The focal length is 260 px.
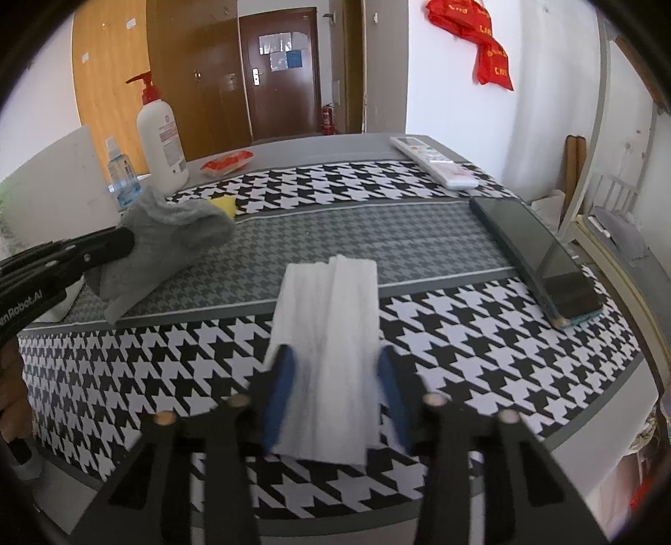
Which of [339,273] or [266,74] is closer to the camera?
[339,273]

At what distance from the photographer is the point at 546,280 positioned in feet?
0.487

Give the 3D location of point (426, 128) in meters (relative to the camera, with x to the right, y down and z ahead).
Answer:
(0.460, -0.801, 1.072)

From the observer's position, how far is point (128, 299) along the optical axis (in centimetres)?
14.7

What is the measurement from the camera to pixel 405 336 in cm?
13.8

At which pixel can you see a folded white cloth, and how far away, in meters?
(331, 331), 0.129 meters

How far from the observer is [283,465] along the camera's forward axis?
0.303 ft

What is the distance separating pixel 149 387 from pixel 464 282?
0.217 m

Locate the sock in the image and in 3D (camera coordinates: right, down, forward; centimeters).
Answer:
[168, 239], at (-10.9, -3.0, 14.1)

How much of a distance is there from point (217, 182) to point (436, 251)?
0.295 metres

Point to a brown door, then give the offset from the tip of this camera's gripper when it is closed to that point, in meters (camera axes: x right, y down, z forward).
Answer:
(277,71), offset (-0.786, -2.906, 2.368)

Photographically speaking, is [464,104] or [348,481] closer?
[348,481]

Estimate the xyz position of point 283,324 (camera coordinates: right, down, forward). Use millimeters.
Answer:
(-29, 22, 140)

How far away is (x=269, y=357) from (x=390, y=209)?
173mm

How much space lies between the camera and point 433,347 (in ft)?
0.434

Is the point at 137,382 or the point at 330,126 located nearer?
the point at 137,382

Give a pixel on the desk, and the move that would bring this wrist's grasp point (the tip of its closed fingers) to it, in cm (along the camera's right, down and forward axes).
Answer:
(482,336), offset (8.7, -0.6, 0.5)

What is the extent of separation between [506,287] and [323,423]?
15.5cm

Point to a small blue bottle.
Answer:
[122,176]

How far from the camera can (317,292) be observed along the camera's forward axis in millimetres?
152

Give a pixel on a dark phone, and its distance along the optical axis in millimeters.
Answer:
[533, 256], 167 millimeters

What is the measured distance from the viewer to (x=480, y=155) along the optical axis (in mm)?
1192

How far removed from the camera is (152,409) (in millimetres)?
106
